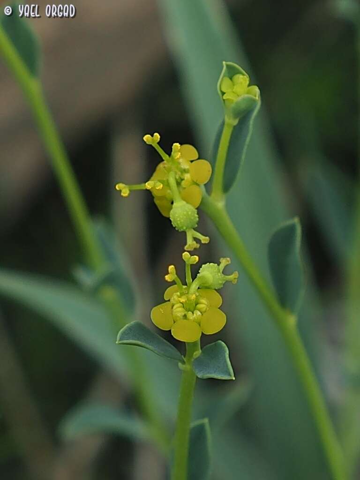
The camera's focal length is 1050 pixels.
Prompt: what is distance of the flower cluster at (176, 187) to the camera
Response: About 12.4 centimetres

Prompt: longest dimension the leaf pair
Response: About 1.4 centimetres

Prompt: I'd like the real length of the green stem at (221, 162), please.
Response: About 1.0 centimetres

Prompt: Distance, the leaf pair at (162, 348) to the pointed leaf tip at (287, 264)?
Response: About 3.5 centimetres

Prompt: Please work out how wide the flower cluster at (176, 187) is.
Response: About 1.1 centimetres

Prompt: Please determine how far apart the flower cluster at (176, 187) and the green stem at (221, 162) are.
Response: About 1.3 centimetres

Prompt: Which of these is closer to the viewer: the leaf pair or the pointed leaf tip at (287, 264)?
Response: The leaf pair

